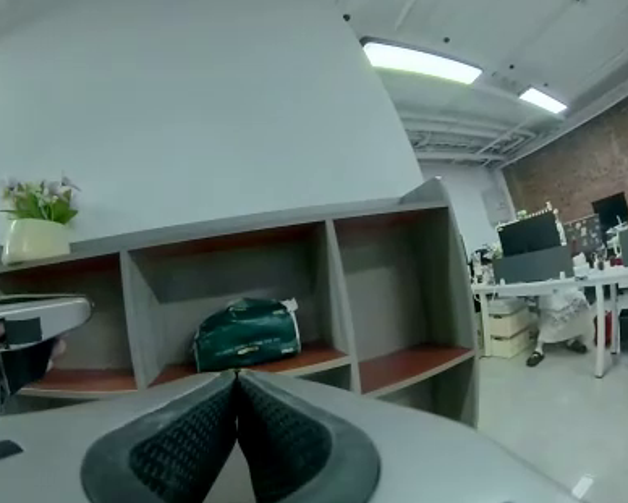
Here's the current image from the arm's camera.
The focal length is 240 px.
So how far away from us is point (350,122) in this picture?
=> Depth: 60.1 centimetres.
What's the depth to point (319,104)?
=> 58.6 centimetres, roughly.
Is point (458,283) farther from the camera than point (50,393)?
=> yes
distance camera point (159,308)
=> Somewhere near 37.9 centimetres.
